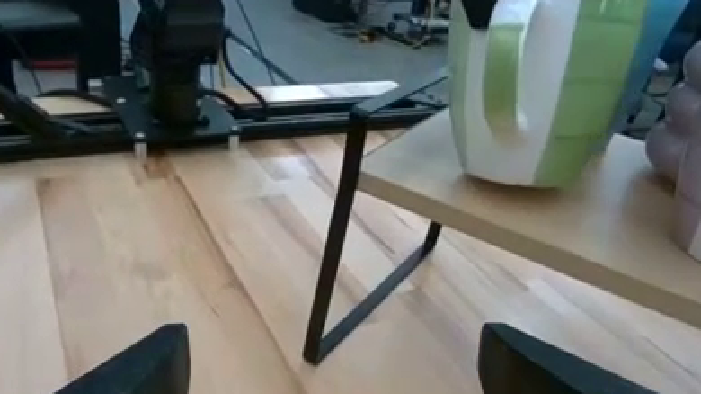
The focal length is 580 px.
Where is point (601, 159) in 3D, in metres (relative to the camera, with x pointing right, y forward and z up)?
(0.156, 0.388, 0.023)

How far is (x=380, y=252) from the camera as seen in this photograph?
1.721 feet

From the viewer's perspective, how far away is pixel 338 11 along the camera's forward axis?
5048 millimetres

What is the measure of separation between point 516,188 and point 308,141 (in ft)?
1.378

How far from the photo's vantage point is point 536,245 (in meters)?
0.285

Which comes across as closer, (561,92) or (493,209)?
(561,92)

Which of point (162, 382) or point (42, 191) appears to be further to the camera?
point (42, 191)

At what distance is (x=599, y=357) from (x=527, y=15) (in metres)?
0.290

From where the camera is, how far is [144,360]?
0.270 ft

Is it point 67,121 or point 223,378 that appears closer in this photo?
point 223,378

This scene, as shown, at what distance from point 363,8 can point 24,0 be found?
429.3 cm

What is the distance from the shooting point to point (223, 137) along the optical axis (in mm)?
662

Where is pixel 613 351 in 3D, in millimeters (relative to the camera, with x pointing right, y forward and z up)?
(198, 454, -118)

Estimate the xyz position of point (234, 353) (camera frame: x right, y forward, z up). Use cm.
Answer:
(-7.9, 38.3, -10.6)

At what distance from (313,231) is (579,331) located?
0.236 meters

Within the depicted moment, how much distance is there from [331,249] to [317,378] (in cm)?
9.5

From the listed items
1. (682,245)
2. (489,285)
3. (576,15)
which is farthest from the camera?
(489,285)

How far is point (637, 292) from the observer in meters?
0.269

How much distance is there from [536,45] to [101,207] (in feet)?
1.327

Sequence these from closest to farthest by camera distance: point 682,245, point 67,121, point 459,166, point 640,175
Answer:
1. point 682,245
2. point 459,166
3. point 640,175
4. point 67,121

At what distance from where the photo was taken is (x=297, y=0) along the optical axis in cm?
519.1

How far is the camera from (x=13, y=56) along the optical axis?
787mm

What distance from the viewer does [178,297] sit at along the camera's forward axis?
0.425 m
